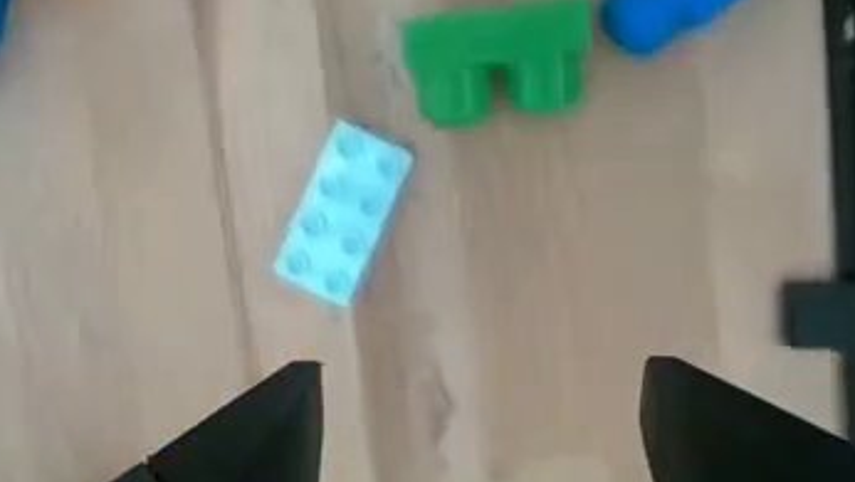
Q1. Switching this landscape shot to portrait by rotating it 90 degrees to the right, is the light blue brick seen at (344,216) above or below the green brick seen at (500,60)?
(A) above
(B) below
A1. (A) above

Q2. If a sideways scanning beam hits the green brick seen at (500,60) after the light blue brick seen at (344,216), is it travelling toward the left or right?
(A) right
(B) left
A2. (A) right

